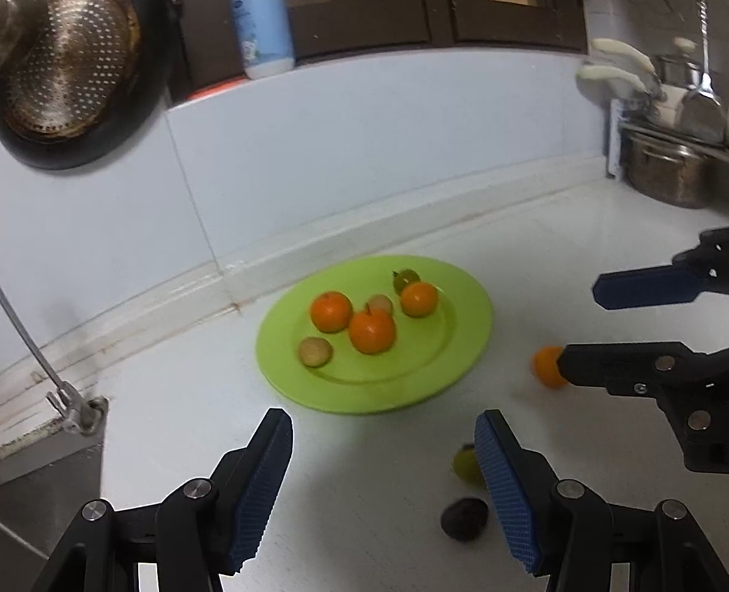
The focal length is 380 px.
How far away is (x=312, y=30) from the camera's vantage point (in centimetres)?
39.5

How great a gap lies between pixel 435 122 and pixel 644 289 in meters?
0.39

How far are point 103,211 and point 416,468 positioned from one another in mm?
400

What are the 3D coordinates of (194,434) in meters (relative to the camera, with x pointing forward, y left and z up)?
(0.286, 0.149, -0.117)

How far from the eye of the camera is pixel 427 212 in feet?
1.63

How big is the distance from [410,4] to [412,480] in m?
0.57

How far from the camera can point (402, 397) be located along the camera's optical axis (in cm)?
26.5

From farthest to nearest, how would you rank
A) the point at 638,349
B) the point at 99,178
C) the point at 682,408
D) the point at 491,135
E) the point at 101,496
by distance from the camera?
1. the point at 491,135
2. the point at 99,178
3. the point at 101,496
4. the point at 638,349
5. the point at 682,408

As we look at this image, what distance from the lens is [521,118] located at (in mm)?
500

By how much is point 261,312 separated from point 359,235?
15.6 centimetres

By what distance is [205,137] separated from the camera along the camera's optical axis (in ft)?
1.16

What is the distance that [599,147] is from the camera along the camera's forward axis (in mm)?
600

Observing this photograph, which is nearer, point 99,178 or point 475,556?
point 475,556

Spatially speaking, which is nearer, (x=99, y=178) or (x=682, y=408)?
(x=682, y=408)

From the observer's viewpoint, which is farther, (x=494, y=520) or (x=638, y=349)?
(x=494, y=520)

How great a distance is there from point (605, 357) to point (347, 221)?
390mm

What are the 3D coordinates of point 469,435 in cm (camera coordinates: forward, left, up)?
(24.3, -7.4, -9.8)

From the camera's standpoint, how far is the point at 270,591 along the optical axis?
17.0 centimetres

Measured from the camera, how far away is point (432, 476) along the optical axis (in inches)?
8.78

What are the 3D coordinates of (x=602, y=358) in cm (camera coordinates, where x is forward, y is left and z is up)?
(11.3, -8.5, -2.1)

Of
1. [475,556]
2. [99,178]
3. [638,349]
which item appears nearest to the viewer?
[638,349]

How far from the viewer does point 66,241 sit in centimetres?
32.7

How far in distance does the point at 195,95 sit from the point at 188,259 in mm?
192
